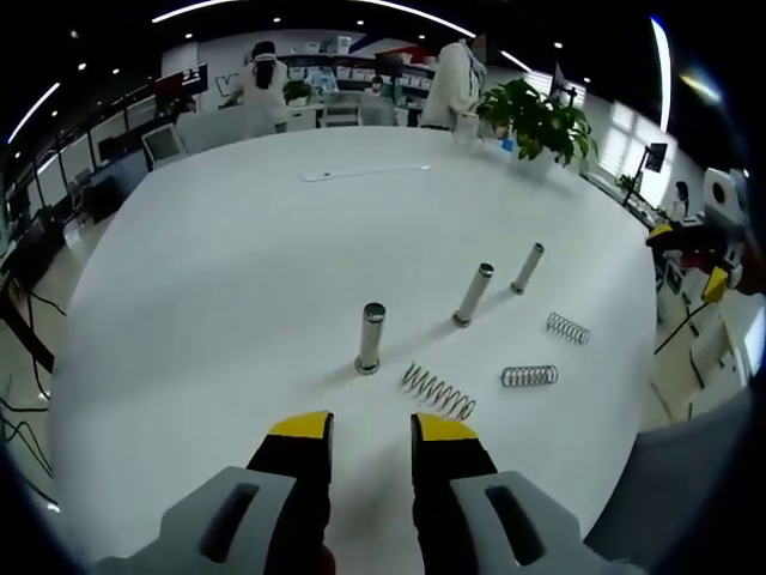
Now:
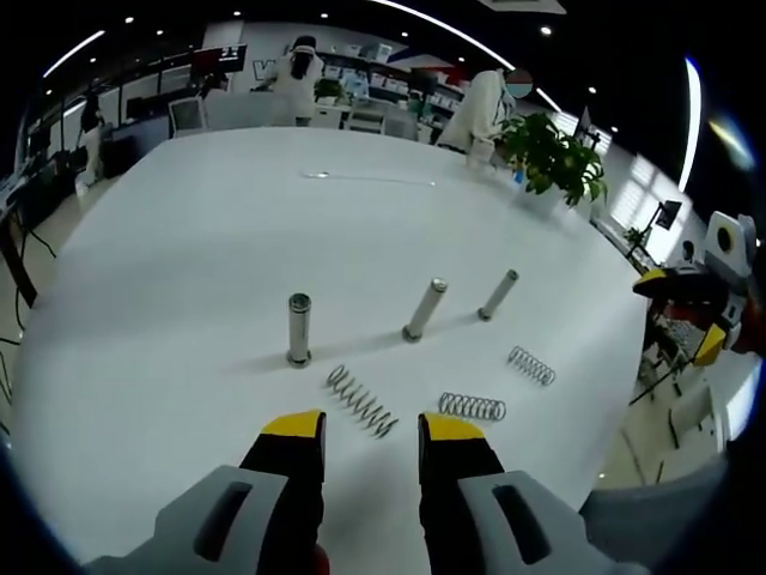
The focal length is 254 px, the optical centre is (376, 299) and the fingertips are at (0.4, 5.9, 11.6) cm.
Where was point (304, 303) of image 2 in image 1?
[380, 312]
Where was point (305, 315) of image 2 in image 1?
[380, 323]
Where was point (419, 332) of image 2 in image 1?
[469, 316]
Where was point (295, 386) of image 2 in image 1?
[371, 391]
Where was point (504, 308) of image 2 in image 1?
[534, 279]
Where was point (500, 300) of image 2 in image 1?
[530, 272]
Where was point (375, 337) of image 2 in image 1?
[429, 329]
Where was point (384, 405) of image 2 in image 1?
[459, 391]
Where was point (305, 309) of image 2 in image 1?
[381, 318]
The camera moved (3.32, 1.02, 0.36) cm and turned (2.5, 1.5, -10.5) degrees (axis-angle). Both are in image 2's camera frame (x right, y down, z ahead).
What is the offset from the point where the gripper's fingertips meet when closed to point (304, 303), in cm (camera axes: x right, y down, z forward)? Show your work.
Match in image 1: (380, 312)
Lens distortion: small
With the camera's turn undone = (380, 312) rotated by (-2.5, -1.5, 10.5) degrees = (370, 323)
Shift in x = 370 − 304 = 66 px
Pixels from centre = 370 − 376 = -6 px
Depth = (focal length × move right − pixels from centre × move ahead) ÷ shift = (254 × 3.32 − (-6) × 0.36) ÷ 66 = (843.28 − (-2.16)) ÷ 66 = 845.44 ÷ 66 = 12.8 cm
Right of the camera = (x − centre x) × depth ÷ focal length = (304 − 376) × 12.8 ÷ 254 = -3.6 cm
Down from the camera = (y − centre y) × depth ÷ focal length = (303 − 299) × 12.8 ÷ 254 = 0.2 cm
Offset = (right, down, depth) − fingertips = (-3.6, 0.2, 12.8) − (0.4, 5.9, 11.6) = (-4.0, -5.7, 1.2) cm
Between the fingers? no
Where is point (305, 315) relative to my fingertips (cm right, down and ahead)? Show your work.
Match in image 1: (380, 323)
Lens distortion: small
With the camera's turn undone = (380, 323) rotated by (-2.5, -1.5, 10.5) degrees = (368, 334)
Shift in x = 368 − 305 = 63 px
Pixels from centre = 368 − 376 = -8 px
Depth = (focal length × move right − pixels from centre × move ahead) ÷ shift = (254 × 3.32 − (-8) × 0.36) ÷ 63 = (843.28 − (-2.88)) ÷ 63 = 846.16 ÷ 63 = 13.4 cm
Right of the camera = (x − centre x) × depth ÷ focal length = (305 − 376) × 13.4 ÷ 254 = -3.7 cm
Down from the camera = (y − centre y) × depth ÷ focal length = (315 − 299) × 13.4 ÷ 254 = 0.8 cm
Offset = (right, down, depth) − fingertips = (-3.7, 0.8, 13.4) − (0.4, 5.9, 11.6) = (-4.1, -5.1, 1.8) cm
Between the fingers? no
